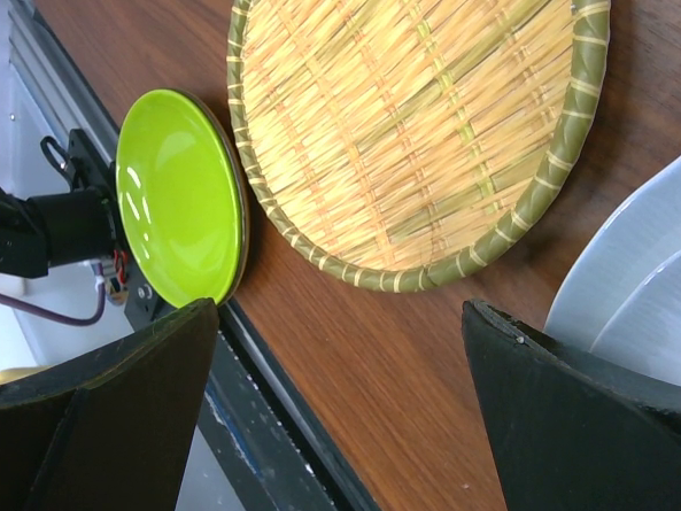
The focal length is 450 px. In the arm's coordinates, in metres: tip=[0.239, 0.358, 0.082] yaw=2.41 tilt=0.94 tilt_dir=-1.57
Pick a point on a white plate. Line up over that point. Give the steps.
White plate: at (655, 223)
Where the gripper would land: (416, 277)
Error right in the image ≈ 0.080 m
Error up in the image ≈ 0.034 m
Image right, in the arm's axes = (cos(yaw), sin(yaw)) = (cos(2.41), sin(2.41)) = (-0.744, 0.668)
Image up, in the arm's axes = (-sin(yaw), cos(yaw)) = (-0.668, -0.744)
Move = error right × image right + error up × image up = 0.080 × (-0.744, 0.668) + 0.034 × (-0.668, -0.744) = (-0.082, 0.028) m
Goal = tip + move = (0.239, 0.358) + (-0.082, 0.028) = (0.157, 0.386) m
Distance to move = √((-0.082)² + 0.028²) = 0.087 m
Already lined up (within 0.02 m)? 0.087 ≥ 0.02, so no
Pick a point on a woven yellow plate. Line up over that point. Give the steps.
Woven yellow plate: at (412, 107)
Where the gripper would land: (416, 277)
Error right in the image ≈ -0.012 m
Error up in the image ≈ 0.067 m
Image right, in the arm's axes = (cos(yaw), sin(yaw)) = (cos(2.41), sin(2.41)) = (-0.744, 0.668)
Image up, in the arm's axes = (-sin(yaw), cos(yaw)) = (-0.668, -0.744)
Move = error right × image right + error up × image up = -0.012 × (-0.744, 0.668) + 0.067 × (-0.668, -0.744) = (-0.036, -0.058) m
Goal = tip + move = (0.239, 0.358) + (-0.036, -0.058) = (0.203, 0.300) m
Distance to move = √((-0.036)² + (-0.058)²) = 0.068 m
Already lined up (within 0.02 m)? 0.068 ≥ 0.02, so no
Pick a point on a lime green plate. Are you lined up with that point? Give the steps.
Lime green plate: at (183, 202)
Where the gripper would land: (416, 277)
Error right in the image ≈ -0.207 m
Error up in the image ≈ 0.012 m
Image right, in the arm's axes = (cos(yaw), sin(yaw)) = (cos(2.41), sin(2.41)) = (-0.744, 0.668)
Image up, in the arm's axes = (-sin(yaw), cos(yaw)) = (-0.668, -0.744)
Move = error right × image right + error up × image up = -0.207 × (-0.744, 0.668) + 0.012 × (-0.668, -0.744) = (0.146, -0.147) m
Goal = tip + move = (0.239, 0.358) + (0.146, -0.147) = (0.385, 0.211) m
Distance to move = √(0.146² + (-0.147)²) = 0.207 m
Lined up (within 0.02 m)? 0.207 ≥ 0.02, so no
